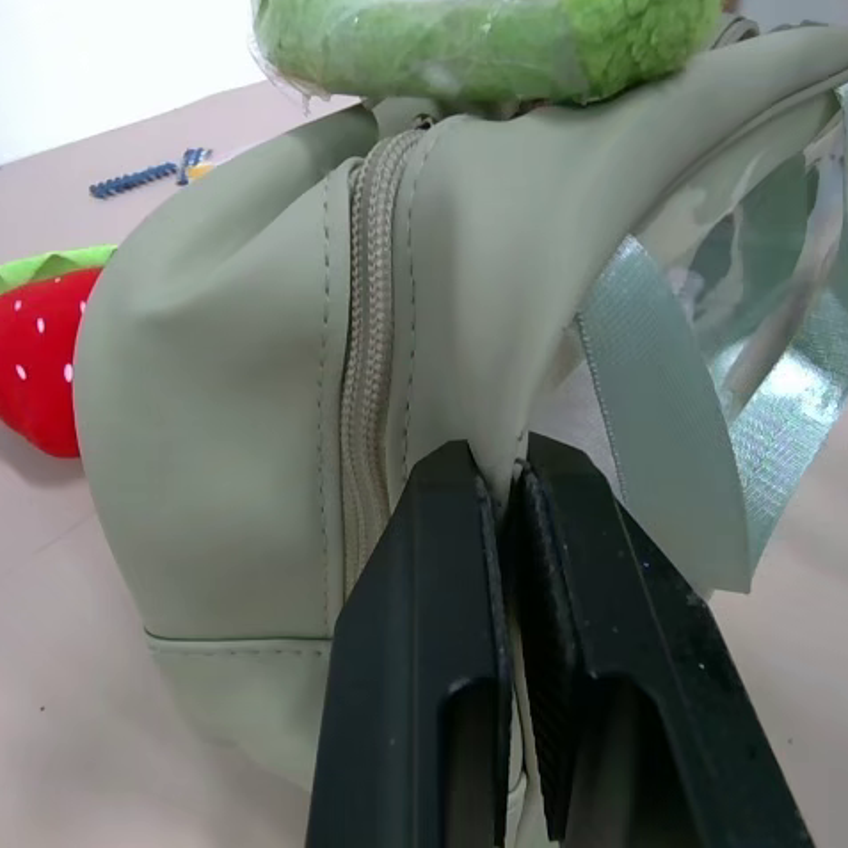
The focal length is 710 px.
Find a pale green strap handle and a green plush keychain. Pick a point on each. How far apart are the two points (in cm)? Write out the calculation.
Pale green strap handle: at (676, 413), depth: about 11.1 cm
Green plush keychain: at (479, 48), depth: about 10.3 cm
Offset across the image: about 6.2 cm
Depth offset = 11.1 - 10.3 = 0.8 cm
Distance = sqrt(offset across the image^2 + depth offset^2) = sqrt(6.2^2 + 0.8^2) = 6.3 cm
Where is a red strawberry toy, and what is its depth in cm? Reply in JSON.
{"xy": [13, 349], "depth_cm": 25.5}
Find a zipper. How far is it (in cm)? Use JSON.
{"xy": [365, 399], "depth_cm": 10.2}
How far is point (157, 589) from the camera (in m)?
0.119
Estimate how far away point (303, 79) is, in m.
0.125
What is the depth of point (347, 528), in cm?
11.1
